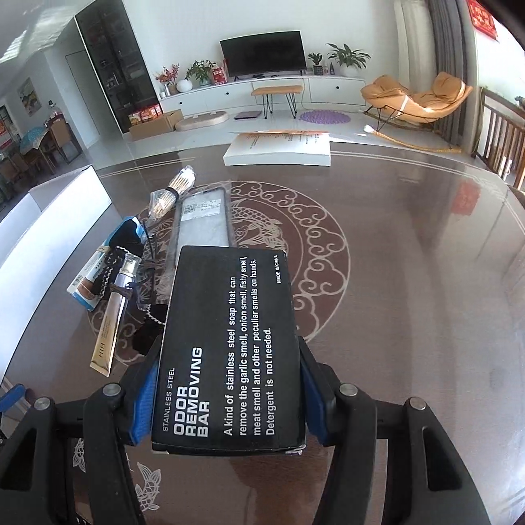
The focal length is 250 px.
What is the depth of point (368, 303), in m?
0.222
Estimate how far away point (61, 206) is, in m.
0.368
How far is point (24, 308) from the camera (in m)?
0.311
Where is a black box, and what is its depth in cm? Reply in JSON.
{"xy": [229, 394], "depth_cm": 8.4}
